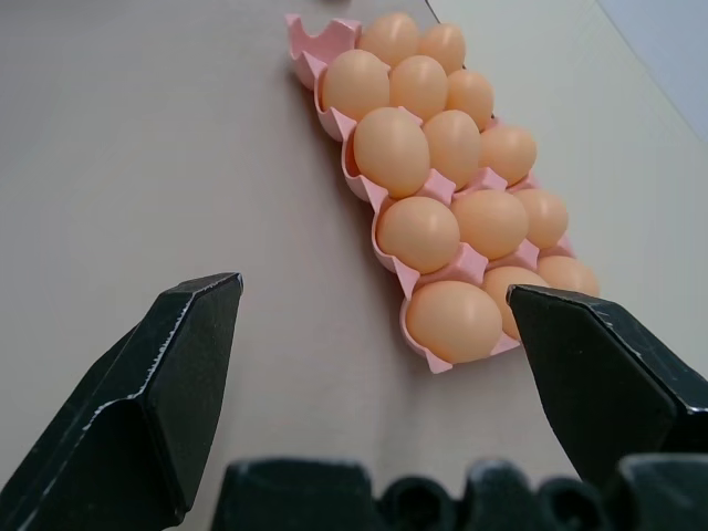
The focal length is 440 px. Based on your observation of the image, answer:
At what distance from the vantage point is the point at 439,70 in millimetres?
268

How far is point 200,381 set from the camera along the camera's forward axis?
74 mm

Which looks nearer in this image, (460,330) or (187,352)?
(187,352)

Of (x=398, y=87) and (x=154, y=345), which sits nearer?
(x=154, y=345)

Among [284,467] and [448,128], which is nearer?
[284,467]

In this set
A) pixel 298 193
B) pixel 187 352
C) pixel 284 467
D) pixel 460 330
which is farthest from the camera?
pixel 298 193

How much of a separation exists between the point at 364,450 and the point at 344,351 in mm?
43

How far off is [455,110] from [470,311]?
0.482 feet

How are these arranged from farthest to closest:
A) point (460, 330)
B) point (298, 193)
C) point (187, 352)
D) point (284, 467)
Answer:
point (298, 193), point (460, 330), point (187, 352), point (284, 467)

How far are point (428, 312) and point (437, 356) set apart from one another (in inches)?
0.80

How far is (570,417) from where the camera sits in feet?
0.256

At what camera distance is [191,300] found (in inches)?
2.87

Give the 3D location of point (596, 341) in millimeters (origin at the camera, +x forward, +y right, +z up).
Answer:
(70, 40, -12)

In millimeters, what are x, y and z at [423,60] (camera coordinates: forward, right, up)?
(266, 45, 125)

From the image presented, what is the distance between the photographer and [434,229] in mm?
208

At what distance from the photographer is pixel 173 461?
0.205 ft

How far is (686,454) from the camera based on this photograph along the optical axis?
0.058 meters

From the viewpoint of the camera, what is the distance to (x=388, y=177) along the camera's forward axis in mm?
220

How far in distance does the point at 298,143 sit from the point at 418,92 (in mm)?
78

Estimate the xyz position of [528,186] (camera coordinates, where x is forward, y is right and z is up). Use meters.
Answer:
(0.283, 0.117, 0.051)

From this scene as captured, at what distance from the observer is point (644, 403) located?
0.061 m

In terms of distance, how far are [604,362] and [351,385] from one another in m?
0.135

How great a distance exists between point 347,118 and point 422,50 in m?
0.104
